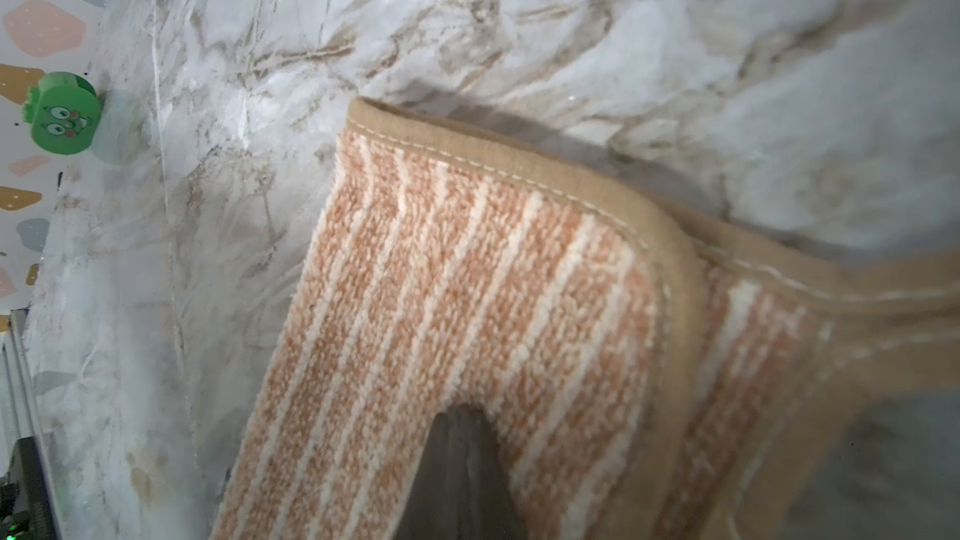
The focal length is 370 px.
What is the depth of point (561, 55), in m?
0.10
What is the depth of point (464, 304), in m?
0.10
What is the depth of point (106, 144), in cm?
31.9
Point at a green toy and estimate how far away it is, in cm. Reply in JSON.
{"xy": [62, 107], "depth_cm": 32.4}
